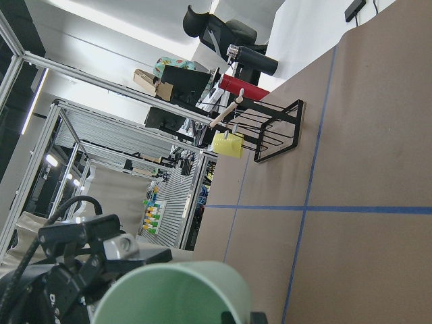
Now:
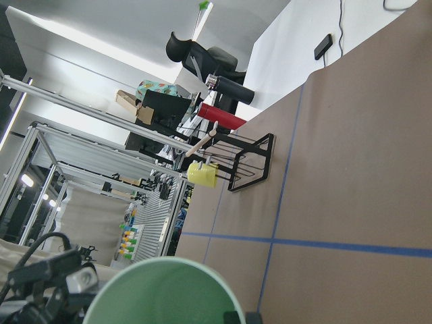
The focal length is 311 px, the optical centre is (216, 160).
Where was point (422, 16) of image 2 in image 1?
out of view
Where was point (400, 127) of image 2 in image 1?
out of view
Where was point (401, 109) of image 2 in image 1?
out of view
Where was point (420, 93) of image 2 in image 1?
out of view
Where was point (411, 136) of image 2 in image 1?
out of view
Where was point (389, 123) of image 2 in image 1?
out of view
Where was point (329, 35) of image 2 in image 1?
out of view
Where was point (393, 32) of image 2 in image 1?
out of view
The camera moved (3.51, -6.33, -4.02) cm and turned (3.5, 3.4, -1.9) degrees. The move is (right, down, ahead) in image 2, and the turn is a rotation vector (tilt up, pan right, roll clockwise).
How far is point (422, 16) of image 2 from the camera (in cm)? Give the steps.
Same point in image 1: out of view, so can't triangulate
Estimated depth ≈ 56.0 cm
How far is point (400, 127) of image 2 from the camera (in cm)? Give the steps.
Same point in image 1: out of view, so can't triangulate
Estimated depth ≈ 51.3 cm
